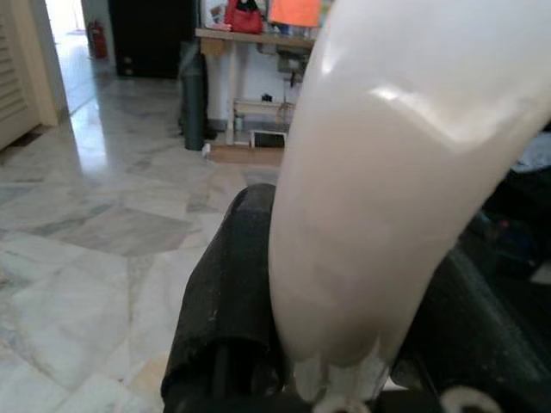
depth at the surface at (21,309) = 1.014 m
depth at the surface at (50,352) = 0.909 m
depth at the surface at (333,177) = 0.063 m
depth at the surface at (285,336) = 0.068 m
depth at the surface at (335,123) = 0.061 m
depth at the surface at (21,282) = 1.100 m
